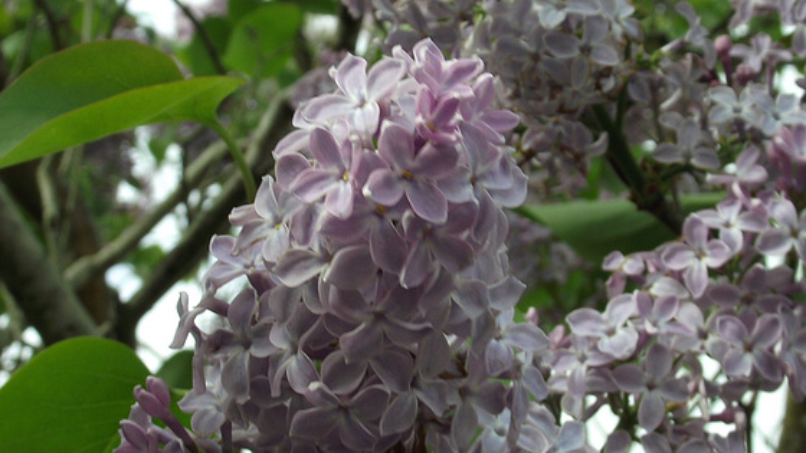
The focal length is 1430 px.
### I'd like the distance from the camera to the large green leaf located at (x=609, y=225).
The large green leaf located at (x=609, y=225) sits about 38.3 centimeters away.

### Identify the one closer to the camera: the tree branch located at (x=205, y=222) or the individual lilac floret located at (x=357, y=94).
The nearer one is the individual lilac floret.

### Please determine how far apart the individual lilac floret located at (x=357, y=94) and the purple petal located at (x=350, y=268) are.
It comes to 3.3 centimeters.

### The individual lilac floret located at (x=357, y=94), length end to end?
Looks like 1.9 centimeters.

